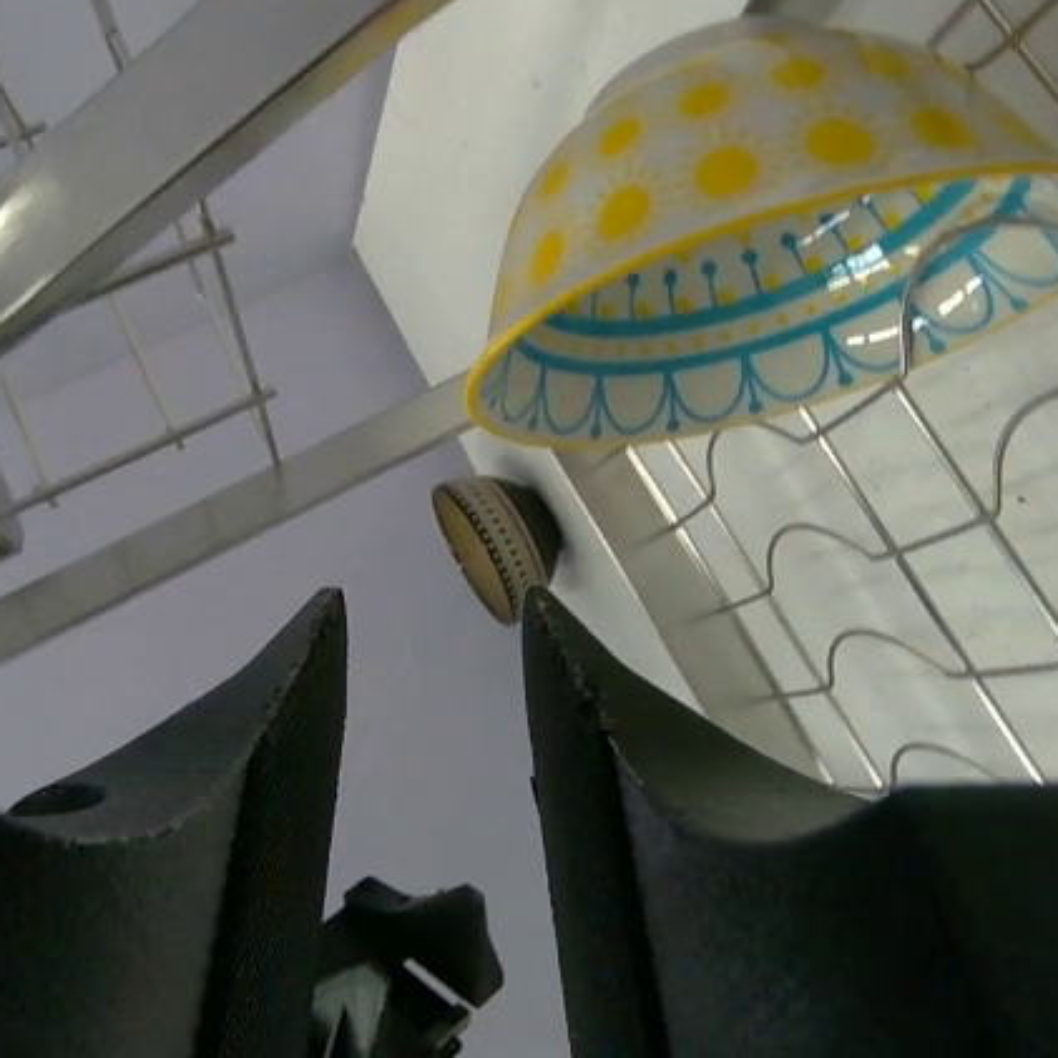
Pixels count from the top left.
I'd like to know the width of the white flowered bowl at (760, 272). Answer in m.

0.087m.

